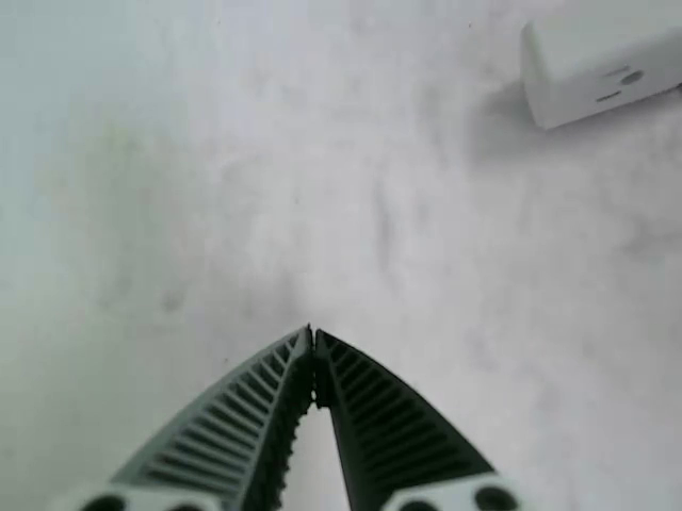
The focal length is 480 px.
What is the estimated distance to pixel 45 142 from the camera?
0.598 feet

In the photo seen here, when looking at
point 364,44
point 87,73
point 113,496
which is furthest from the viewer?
point 87,73

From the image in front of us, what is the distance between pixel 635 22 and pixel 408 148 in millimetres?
67

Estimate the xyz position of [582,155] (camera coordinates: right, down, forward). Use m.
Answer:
(0.072, -0.030, 0.144)

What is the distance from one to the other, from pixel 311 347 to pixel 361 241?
0.049 m

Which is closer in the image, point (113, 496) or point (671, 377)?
point (113, 496)

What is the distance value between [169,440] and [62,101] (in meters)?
0.155

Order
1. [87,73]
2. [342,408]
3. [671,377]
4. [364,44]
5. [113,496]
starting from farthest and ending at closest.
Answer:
[87,73]
[364,44]
[671,377]
[342,408]
[113,496]

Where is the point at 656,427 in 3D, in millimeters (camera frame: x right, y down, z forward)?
(87, 48, 133)

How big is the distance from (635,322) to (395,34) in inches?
4.52

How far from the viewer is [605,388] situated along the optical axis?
137 millimetres

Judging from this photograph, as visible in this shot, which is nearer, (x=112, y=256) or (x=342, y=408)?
(x=342, y=408)

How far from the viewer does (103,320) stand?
17.0 cm

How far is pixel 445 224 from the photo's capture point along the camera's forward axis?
0.150 metres

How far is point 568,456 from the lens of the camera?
137 mm

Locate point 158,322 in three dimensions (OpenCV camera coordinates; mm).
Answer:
(-63, 23, 166)

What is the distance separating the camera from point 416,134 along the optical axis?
0.155 m

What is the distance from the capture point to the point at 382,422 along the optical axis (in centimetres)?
9.3

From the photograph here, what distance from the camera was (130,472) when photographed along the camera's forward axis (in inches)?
3.06

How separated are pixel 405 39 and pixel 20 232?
156 mm

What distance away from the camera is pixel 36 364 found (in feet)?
0.570

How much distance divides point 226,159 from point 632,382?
0.144 metres

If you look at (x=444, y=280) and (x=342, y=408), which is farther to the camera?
(x=444, y=280)
